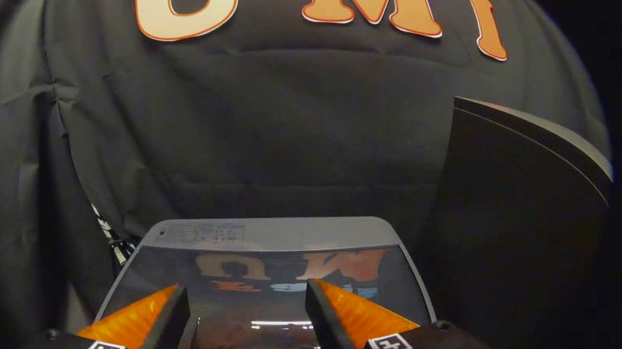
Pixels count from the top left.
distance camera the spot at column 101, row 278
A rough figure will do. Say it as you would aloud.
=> Five hundred ninety-two millimetres.
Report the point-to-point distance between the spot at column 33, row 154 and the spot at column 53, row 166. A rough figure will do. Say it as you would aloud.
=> Eighty-six millimetres.
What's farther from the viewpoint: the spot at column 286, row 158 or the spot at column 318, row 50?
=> The spot at column 286, row 158.
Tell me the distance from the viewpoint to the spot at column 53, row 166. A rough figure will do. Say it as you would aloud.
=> Four hundred thirty-two millimetres.
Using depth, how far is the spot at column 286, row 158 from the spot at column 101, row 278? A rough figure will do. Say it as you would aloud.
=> Eight hundred four millimetres.
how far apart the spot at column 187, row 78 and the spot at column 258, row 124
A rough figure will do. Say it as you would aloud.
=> Two hundred twenty-six millimetres.
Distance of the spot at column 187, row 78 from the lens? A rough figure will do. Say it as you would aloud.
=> Five hundred thirty-three millimetres.
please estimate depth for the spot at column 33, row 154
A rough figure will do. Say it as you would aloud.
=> Three hundred fifty-seven millimetres.
